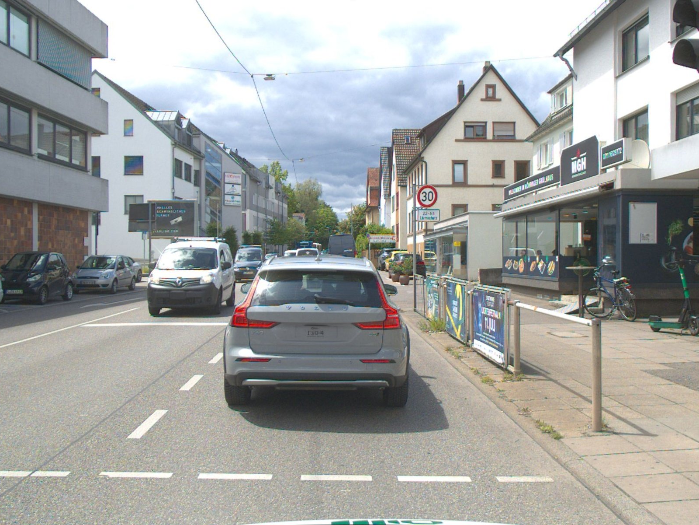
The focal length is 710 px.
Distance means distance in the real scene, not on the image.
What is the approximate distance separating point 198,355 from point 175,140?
53.3m

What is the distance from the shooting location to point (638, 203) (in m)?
15.6

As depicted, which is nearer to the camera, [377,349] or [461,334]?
[377,349]

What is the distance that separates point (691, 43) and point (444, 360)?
6.31 m

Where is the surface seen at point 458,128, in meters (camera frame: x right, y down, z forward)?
(7.46, -8.68, 48.04)

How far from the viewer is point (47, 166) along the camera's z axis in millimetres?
28540

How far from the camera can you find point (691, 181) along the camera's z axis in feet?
51.2

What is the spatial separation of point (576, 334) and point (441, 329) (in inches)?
98.3

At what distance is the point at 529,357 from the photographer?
1022 centimetres

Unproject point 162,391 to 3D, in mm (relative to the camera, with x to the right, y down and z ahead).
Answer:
(-2080, 1360, 7838)

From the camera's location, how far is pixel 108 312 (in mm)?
18906

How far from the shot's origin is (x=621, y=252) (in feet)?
51.9

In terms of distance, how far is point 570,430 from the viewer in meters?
6.11

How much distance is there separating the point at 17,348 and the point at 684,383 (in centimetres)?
985

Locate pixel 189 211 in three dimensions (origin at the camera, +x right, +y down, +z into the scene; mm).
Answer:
(-12277, -3711, 54163)

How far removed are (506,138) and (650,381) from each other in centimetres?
4179

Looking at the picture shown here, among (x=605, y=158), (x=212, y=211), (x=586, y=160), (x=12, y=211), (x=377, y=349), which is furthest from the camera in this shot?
(x=212, y=211)

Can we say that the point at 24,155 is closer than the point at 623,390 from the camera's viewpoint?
No

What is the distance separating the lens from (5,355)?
10.7 metres

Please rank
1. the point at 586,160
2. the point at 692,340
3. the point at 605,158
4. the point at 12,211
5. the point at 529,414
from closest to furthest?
1. the point at 529,414
2. the point at 692,340
3. the point at 605,158
4. the point at 586,160
5. the point at 12,211

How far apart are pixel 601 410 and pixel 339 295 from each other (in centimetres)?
297

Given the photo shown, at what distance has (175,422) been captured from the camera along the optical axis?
20.5 feet

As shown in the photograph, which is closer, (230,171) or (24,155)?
(24,155)
